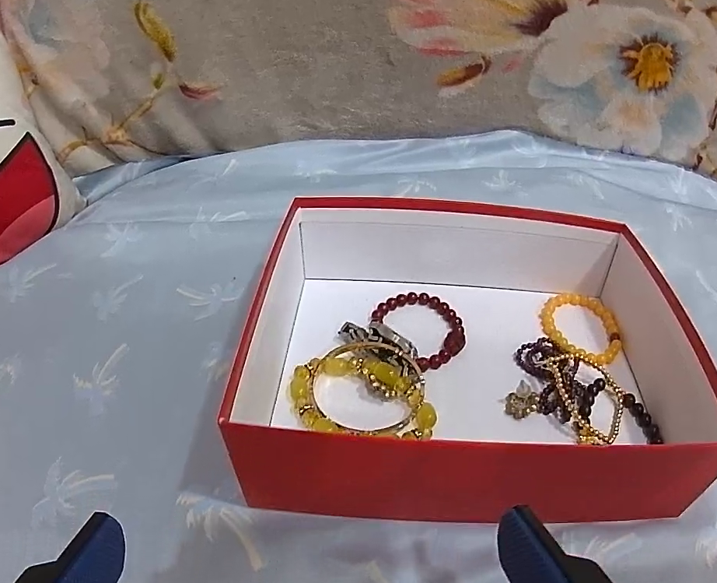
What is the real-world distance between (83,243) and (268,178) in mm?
181

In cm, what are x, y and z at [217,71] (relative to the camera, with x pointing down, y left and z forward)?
(-22.3, 13.1, 42.6)

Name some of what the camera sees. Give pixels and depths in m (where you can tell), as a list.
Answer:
- red box (463, 480): 0.170 m
- dark red bead bracelet (420, 328)
- flowered blanket (307, 9): 0.384 m
- yellow bead bracelet (361, 395)
- amber bracelet (579, 328)

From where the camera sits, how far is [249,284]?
33.7 centimetres

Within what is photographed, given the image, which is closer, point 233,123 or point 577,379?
point 577,379

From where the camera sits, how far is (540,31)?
0.383 metres

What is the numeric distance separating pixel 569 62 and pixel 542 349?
1.005 ft

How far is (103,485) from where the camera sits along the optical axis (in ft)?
0.662

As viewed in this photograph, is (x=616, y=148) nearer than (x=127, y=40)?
No

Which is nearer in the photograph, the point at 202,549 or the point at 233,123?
the point at 202,549

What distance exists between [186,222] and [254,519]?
0.897ft

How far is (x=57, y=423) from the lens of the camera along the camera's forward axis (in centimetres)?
23.2

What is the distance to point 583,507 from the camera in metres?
0.181

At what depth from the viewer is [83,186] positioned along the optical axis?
1.555ft

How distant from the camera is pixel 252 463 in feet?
0.572

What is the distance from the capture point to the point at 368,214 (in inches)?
12.18

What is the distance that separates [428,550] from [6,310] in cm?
36.3

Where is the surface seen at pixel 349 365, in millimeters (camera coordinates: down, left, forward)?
(41, 5, 265)
